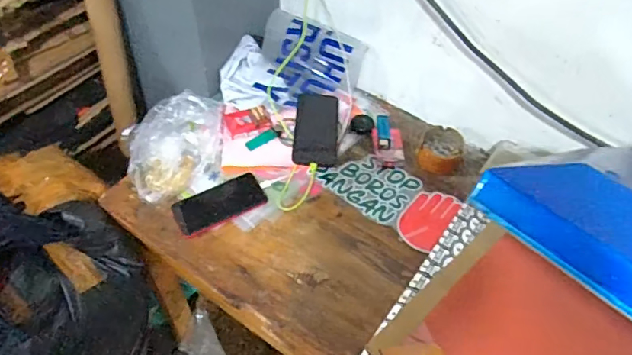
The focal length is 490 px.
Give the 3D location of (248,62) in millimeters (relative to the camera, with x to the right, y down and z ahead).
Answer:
(-143, -240, 1040)

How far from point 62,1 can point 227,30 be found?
40.0cm

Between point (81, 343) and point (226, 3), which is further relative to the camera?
point (226, 3)

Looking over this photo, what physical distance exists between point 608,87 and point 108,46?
99.2cm

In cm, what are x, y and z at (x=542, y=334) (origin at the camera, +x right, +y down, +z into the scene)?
(29.9, 20.6, 65.3)

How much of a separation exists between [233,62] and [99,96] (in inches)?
19.41

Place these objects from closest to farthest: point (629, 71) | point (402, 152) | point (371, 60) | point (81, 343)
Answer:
point (629, 71)
point (81, 343)
point (402, 152)
point (371, 60)

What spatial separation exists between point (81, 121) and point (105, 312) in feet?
2.159

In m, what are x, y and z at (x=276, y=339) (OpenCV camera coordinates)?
(-0.057, 0.232, 0.710)

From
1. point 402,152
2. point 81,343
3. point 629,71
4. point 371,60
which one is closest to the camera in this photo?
point 629,71

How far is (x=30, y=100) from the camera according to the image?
1.179 metres

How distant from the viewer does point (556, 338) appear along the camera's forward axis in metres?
0.637

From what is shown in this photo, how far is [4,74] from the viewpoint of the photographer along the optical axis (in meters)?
1.067

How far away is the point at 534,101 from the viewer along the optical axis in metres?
0.830

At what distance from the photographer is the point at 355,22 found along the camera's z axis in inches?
39.47

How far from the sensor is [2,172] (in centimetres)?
85.2

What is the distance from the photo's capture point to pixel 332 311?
0.741 metres

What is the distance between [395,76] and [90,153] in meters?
0.849

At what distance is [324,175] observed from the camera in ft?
2.983

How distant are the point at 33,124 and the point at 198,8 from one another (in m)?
0.586

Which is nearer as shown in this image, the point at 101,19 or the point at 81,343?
the point at 81,343

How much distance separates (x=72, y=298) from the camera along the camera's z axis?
30.50 inches
